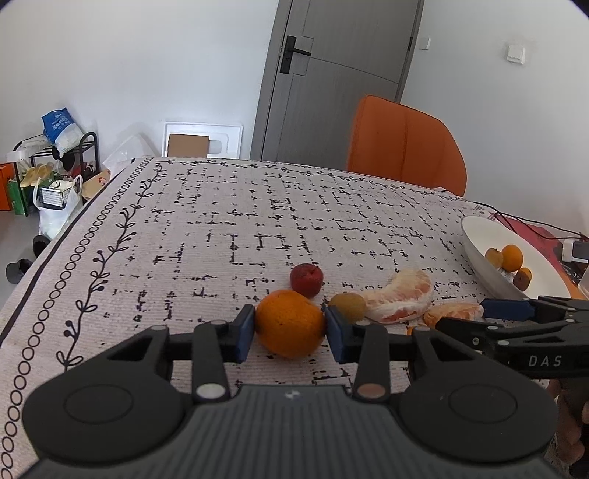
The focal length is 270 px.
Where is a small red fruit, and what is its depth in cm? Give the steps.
Position in the image: (305, 276)
Edges: (291, 270), (321, 286)
Size in pixels = √((321 - 291)² + (286 - 270)²) = 34 px
Actual size ≈ 2.4 cm
Distance = focal length × actual size / size in pixels = 270 × 2.4 / 34 = 19.1 cm
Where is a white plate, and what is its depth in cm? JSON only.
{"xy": [483, 233], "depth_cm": 32.9}
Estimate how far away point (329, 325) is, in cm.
13.2
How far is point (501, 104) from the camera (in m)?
0.791
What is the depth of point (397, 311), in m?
0.189
